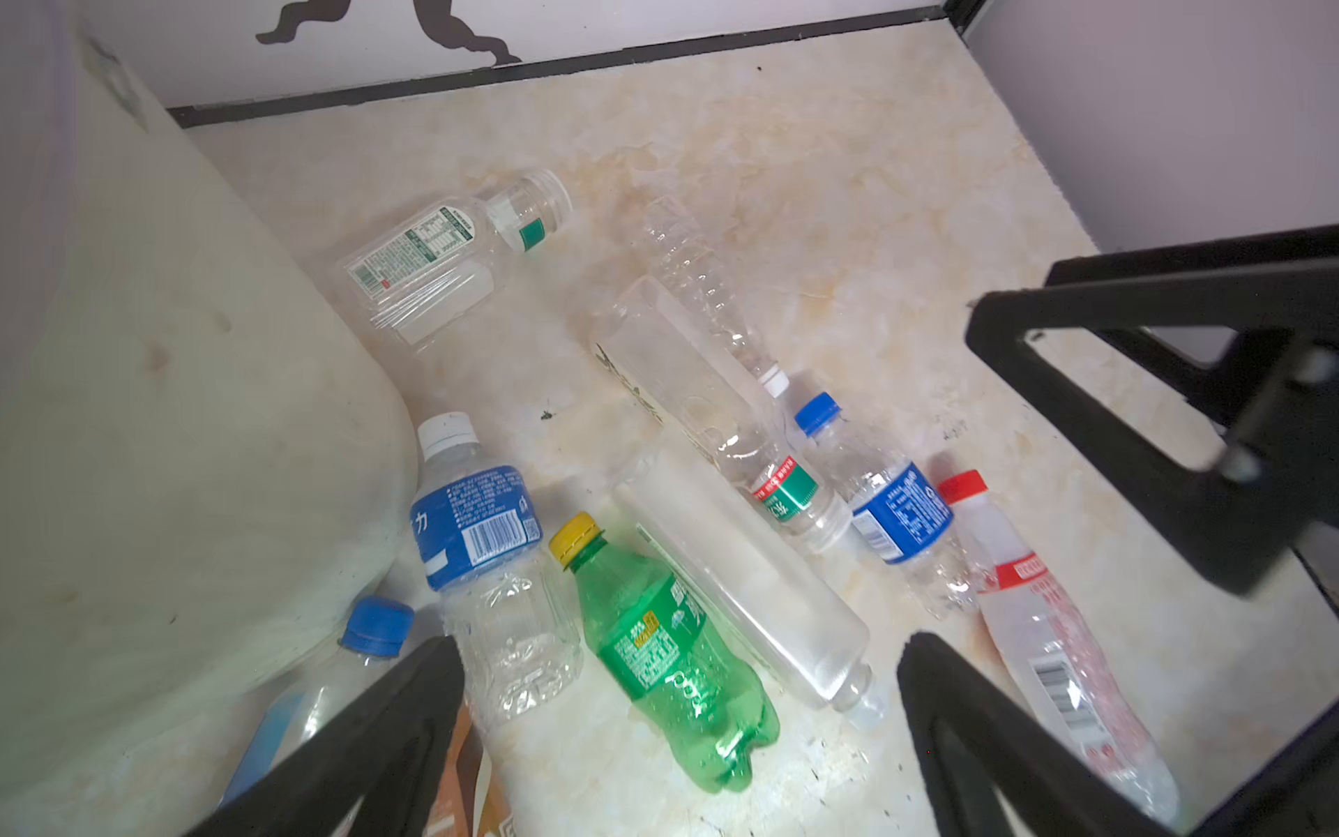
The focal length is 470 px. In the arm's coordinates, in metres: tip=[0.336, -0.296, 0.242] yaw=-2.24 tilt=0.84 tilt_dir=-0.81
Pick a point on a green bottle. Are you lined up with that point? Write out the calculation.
Green bottle: pixel (653, 630)
Spot straight below the gripper: (623, 617)
Offset right in the picture ≈ 0.016 m
Offset up in the picture ≈ -0.005 m
Picture right, in the arm's axes = (cos(yaw), sin(yaw)) = (cos(-2.24), sin(-2.24)) = (-0.620, -0.784)
Picture up, in the arm's axes = (-sin(yaw), cos(yaw)) = (0.784, -0.620)
Move = offset right * picture right + offset up * picture up = 0.016 * (-0.620, -0.784) + (-0.005) * (0.784, -0.620) = (-0.014, -0.009) m
New position = tip + move = (0.336, -0.296) + (-0.014, -0.009) = (0.322, -0.305) m
Distance to move = sqrt((-0.014)^2 + (-0.009)^2) = 0.017 m
Lined up (within 0.02 m)? 0.017 < 0.02, so yes
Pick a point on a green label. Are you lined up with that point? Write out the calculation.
Green label: pixel (445, 247)
Spot straight below the gripper: (623, 617)
Offset right in the picture ≈ -0.121 m
Offset up in the picture ≈ 0.206 m
Picture right, in the arm's axes = (cos(yaw), sin(yaw)) = (cos(-2.24), sin(-2.24)) = (-0.620, -0.784)
Picture up, in the arm's axes = (-sin(yaw), cos(yaw)) = (0.784, -0.620)
Move = offset right * picture right + offset up * picture up = -0.121 * (-0.620, -0.784) + 0.206 * (0.784, -0.620) = (0.237, -0.033) m
New position = tip + move = (0.336, -0.296) + (0.237, -0.033) = (0.573, -0.329) m
Distance to move = sqrt(0.237^2 + (-0.033)^2) = 0.239 m
Lined up (within 0.02 m)? 0.239 >= 0.02, so no
